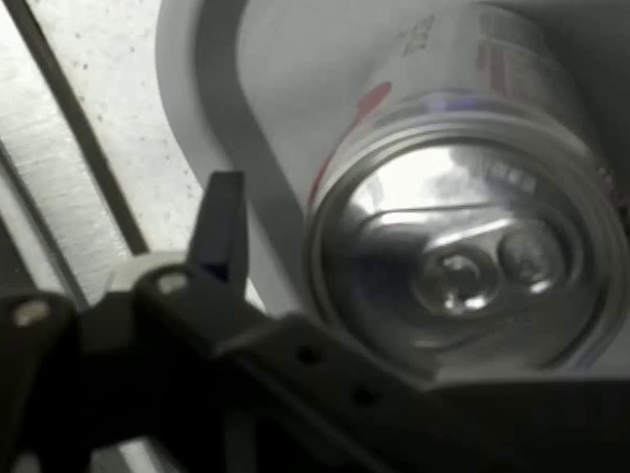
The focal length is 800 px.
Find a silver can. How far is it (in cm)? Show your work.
Pixel: (471, 269)
Edges: (310, 198), (612, 180)
Apparent size = √((612 − 310)² + (198 − 180)²) = 303 px
Actual size ≈ 4.9 cm
Distance from the camera = focal length × actual size / apparent size = 800 × 4.9 / 303 = 12.9 cm
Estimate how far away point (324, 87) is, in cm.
23.5
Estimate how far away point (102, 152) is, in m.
0.258
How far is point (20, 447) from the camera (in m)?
0.086
